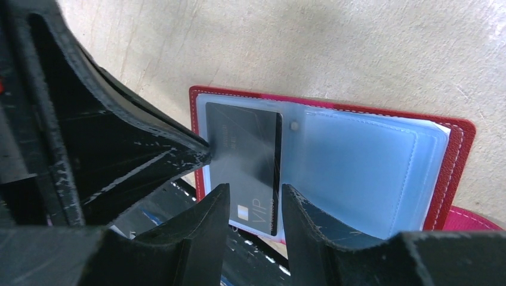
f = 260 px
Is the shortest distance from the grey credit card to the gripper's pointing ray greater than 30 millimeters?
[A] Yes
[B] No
[B]
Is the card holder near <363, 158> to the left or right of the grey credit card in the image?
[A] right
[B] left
[A]
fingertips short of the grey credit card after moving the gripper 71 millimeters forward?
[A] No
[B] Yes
[A]
